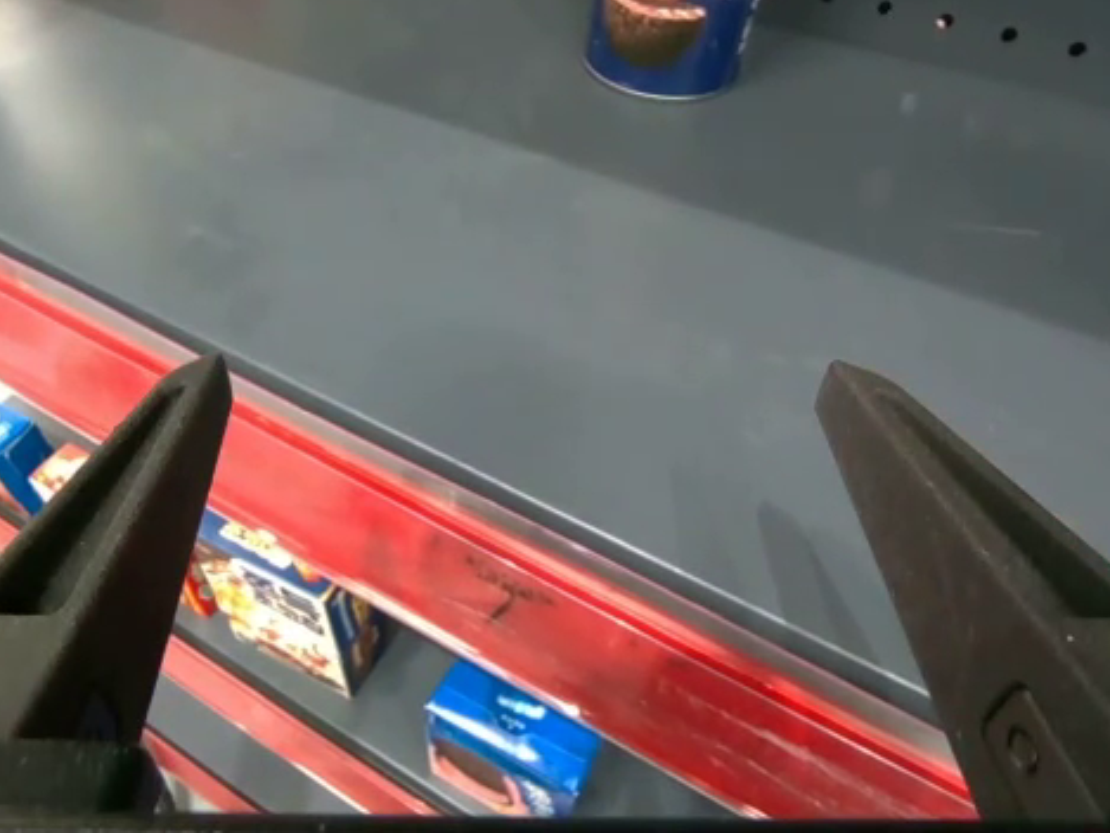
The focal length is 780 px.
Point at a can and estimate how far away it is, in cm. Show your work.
Location: (675, 36)
Opposite edges: (588, 40), (746, 40)
Size in the image = 746 - 588 = 158 px
Actual size ~ 5.6 cm
Depth = focal length * actual size / size in the image = 780 * 5.6 / 158 = 27.6 cm
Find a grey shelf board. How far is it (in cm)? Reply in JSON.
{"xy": [502, 289], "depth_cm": 21.1}
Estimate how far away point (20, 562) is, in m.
0.079
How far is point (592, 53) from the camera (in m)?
0.288
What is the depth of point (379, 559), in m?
0.200
